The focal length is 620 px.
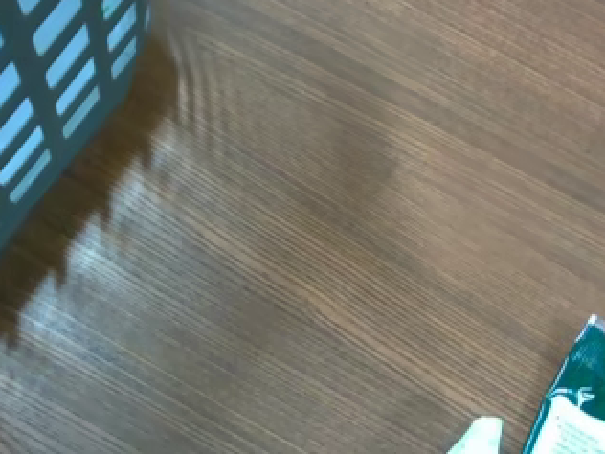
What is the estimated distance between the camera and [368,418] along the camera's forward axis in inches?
11.76

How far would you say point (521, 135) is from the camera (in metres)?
0.365

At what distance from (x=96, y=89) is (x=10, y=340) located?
4.91 inches

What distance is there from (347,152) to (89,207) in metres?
0.141

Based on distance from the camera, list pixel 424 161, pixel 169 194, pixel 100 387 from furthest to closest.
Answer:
pixel 424 161, pixel 169 194, pixel 100 387

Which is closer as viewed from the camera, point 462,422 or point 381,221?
point 462,422

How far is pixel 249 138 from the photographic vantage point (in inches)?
13.50

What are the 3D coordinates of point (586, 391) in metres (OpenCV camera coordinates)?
(0.144, 0.083, 0.310)

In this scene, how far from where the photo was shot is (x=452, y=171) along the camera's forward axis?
351 millimetres

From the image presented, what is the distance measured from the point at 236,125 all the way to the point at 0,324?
0.157 meters

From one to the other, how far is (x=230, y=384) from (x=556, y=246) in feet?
0.631

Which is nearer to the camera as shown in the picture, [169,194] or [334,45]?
[169,194]

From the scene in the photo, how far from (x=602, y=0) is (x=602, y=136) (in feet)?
0.334

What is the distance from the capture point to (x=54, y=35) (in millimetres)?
221

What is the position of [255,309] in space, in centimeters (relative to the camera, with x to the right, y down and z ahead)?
(-2.3, 4.1, 31.1)

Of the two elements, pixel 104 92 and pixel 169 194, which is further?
pixel 169 194

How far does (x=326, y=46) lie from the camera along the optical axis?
0.369 m

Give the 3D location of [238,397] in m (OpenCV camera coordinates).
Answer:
(-0.031, 0.082, 0.295)

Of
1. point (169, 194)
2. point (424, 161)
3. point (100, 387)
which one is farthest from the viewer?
point (424, 161)

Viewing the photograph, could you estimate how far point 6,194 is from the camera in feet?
0.862

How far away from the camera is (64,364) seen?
29.2 cm

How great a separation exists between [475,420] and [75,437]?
0.191 m

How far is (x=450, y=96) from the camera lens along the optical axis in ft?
1.208
